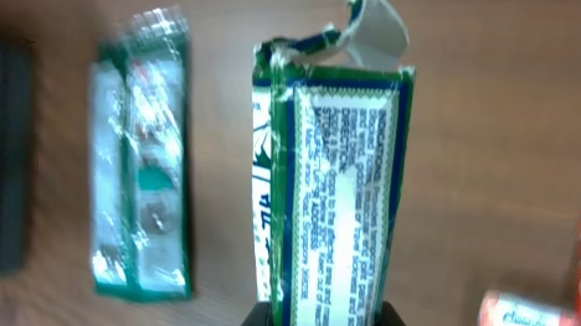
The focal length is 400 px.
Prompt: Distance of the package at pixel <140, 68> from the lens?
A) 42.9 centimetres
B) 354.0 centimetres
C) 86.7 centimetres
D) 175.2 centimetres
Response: A) 42.9 centimetres

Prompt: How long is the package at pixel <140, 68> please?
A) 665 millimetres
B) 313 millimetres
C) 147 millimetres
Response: B) 313 millimetres

